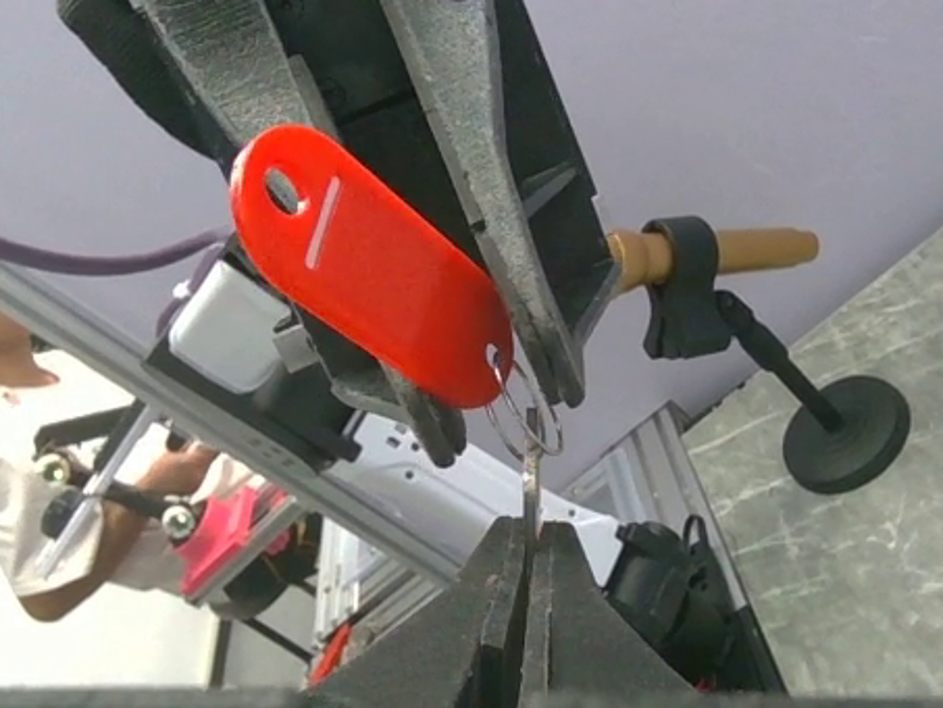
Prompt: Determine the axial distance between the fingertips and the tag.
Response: 0.028 m

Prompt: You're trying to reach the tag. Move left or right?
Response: left

